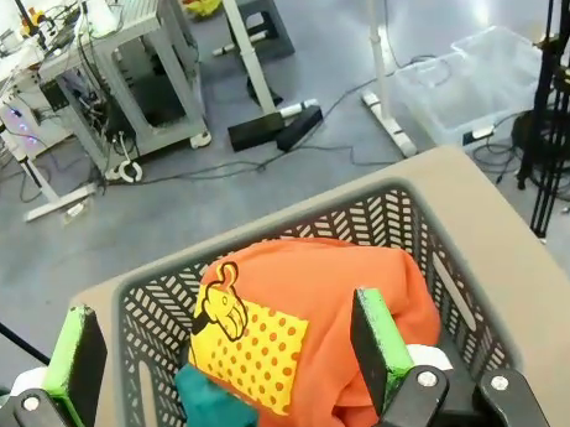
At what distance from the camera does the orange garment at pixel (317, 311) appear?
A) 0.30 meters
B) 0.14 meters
A
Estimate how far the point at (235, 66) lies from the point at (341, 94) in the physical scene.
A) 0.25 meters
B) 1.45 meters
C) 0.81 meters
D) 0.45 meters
C
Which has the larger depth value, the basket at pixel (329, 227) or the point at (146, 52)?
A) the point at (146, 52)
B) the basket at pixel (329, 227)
A
